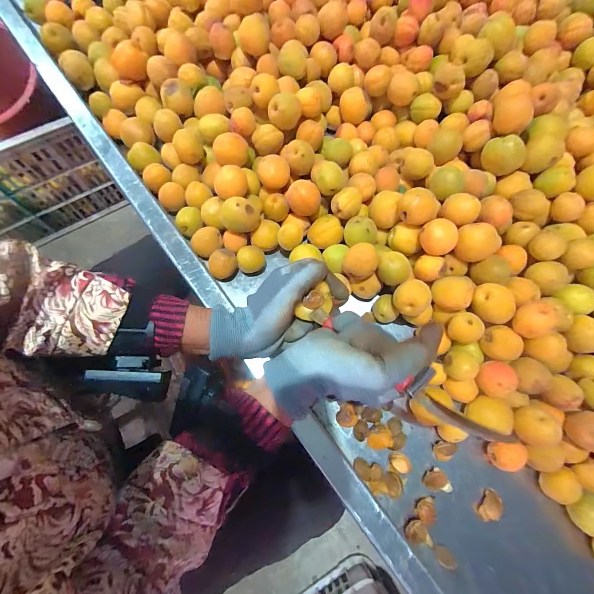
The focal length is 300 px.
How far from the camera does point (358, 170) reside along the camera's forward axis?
397mm

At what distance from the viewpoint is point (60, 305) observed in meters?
0.24

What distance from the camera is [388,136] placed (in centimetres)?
45.5

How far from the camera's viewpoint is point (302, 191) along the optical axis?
369 mm

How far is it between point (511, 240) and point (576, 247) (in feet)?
0.21

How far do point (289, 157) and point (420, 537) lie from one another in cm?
46.5

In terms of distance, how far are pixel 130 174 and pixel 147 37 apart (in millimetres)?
252

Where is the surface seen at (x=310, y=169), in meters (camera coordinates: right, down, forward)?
(0.018, -0.171, 0.399)

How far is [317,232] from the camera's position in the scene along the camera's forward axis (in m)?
0.39

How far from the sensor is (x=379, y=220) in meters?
0.39

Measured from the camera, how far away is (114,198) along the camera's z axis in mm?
818

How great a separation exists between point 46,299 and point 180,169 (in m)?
0.25

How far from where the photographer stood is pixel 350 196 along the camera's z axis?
0.37 metres

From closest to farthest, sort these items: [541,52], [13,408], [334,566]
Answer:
[13,408] → [541,52] → [334,566]

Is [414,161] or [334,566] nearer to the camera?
[414,161]

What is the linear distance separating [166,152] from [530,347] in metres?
0.53

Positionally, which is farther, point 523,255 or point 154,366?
point 523,255

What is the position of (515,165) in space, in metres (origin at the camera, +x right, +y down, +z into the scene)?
(0.289, -0.173, 0.393)

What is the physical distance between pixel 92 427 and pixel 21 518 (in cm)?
8.9

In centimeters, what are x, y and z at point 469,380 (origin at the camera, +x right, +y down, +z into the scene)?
(19.9, 9.6, 34.4)

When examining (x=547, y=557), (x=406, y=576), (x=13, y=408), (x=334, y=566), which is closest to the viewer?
(x=13, y=408)

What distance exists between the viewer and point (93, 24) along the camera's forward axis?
0.48m

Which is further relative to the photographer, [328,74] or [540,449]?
[328,74]
